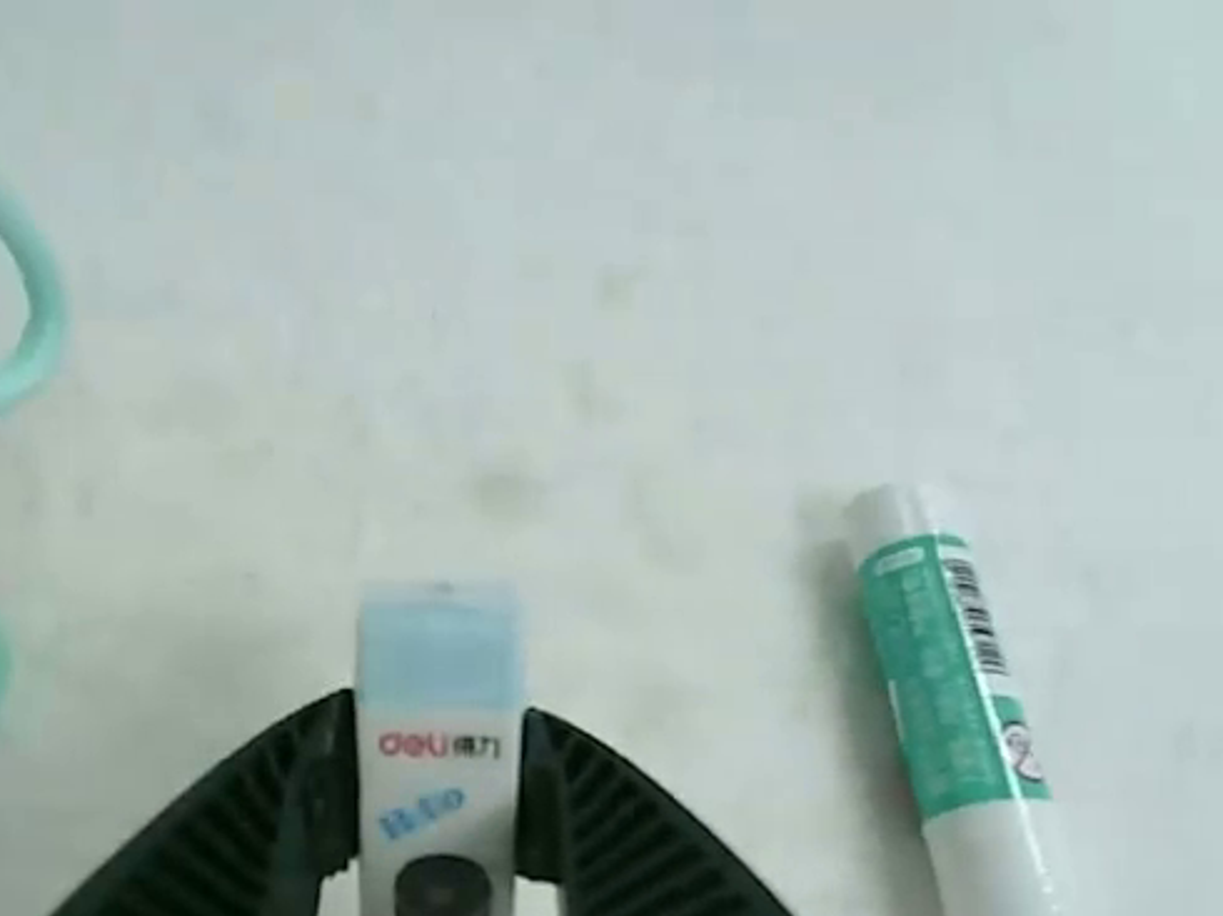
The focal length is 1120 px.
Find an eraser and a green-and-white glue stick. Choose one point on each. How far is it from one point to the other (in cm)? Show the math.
Eraser: at (438, 849), depth ≈ 12.4 cm
Green-and-white glue stick: at (954, 722), depth ≈ 18.4 cm
Offset in the image plane ≈ 8.2 cm
Depth offset = 18.4 - 12.4 = 6.0 cm
Distance = √(offset in the image plane² + depth offset²) = √(8.2² + 6.0²) = 10.2 cm
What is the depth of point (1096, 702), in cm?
20.5
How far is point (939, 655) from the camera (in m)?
0.190
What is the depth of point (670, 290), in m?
0.251
